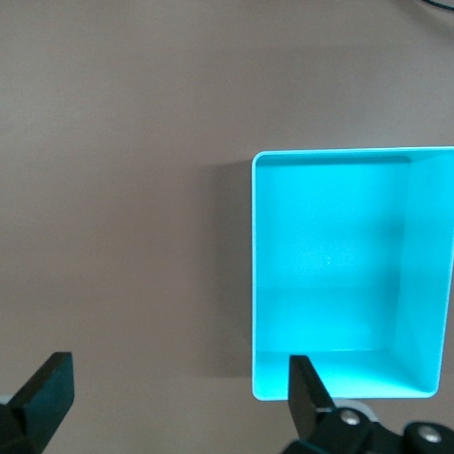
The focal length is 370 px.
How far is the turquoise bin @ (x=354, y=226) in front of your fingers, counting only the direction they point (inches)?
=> 14.5 in.
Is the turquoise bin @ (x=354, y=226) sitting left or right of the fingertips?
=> Right.
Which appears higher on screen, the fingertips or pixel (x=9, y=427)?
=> The fingertips.
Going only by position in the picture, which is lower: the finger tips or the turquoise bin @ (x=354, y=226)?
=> The finger tips.
